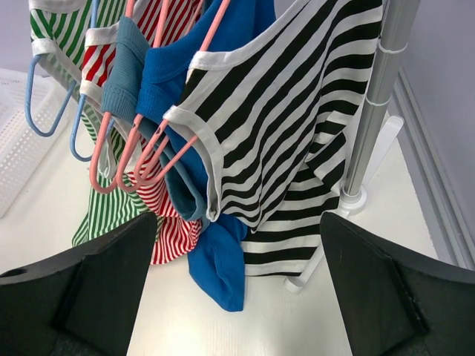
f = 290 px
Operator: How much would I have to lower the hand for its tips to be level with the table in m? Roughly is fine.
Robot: I'd estimate 0.36 m.
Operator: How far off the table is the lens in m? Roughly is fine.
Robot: The camera is at 0.50 m.
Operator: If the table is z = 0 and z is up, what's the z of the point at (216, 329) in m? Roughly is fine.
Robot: Its height is 0.00 m.
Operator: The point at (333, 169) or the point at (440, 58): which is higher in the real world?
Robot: It's the point at (440, 58).
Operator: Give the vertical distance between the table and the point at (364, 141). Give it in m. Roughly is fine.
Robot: It's 0.20 m up.
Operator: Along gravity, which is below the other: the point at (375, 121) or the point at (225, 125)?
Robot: The point at (375, 121) is lower.
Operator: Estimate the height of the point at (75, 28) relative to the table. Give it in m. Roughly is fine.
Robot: Its height is 0.34 m.
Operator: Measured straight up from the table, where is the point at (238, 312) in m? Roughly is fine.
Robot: Its height is 0.00 m.
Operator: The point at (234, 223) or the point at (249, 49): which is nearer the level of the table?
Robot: The point at (234, 223) is lower.
